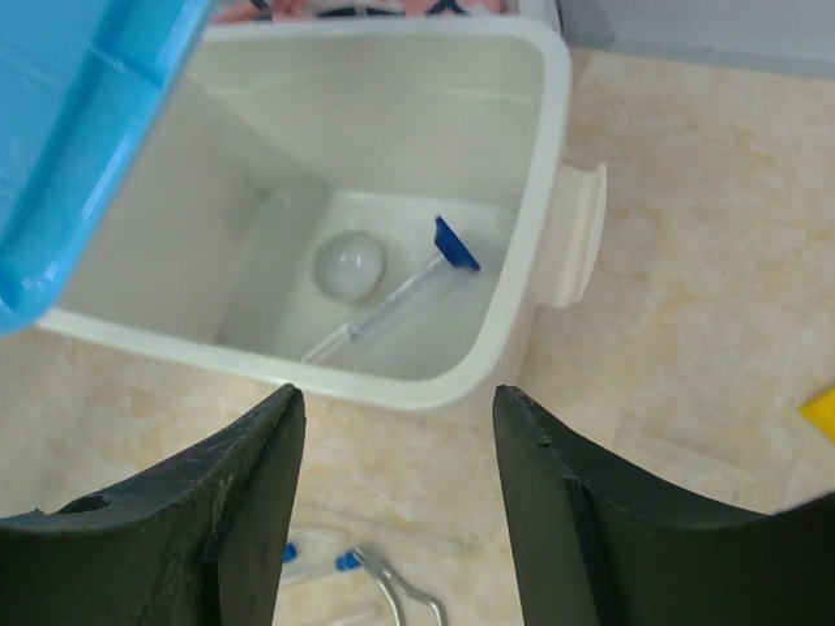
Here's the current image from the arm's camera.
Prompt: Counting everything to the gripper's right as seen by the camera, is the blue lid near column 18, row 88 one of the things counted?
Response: No

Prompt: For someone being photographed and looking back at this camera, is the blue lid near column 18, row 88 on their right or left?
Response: Right

